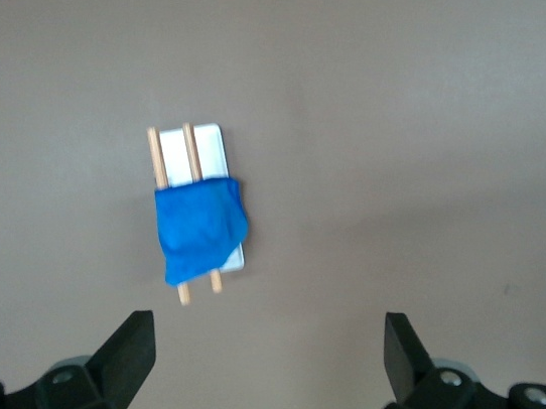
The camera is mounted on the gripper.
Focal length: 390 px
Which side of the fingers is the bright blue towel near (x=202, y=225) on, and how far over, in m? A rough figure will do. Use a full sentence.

Measured sideways from the fingers, the position of the bright blue towel near (x=202, y=225) is 0.12 m to the left.

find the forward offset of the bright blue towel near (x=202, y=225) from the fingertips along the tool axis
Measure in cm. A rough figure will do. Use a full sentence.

The axial distance from the jaws to the bright blue towel near (x=202, y=225) is 38 cm.

